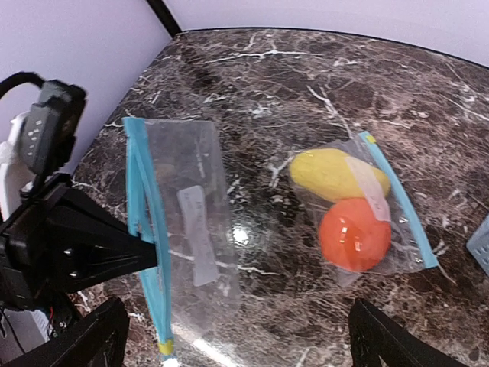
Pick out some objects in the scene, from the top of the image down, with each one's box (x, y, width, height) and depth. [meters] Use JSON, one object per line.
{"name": "yellow toy fruit", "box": [290, 148, 100, 55], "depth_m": 0.274}
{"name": "red toy tomato", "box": [319, 198, 72, 73], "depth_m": 0.221}

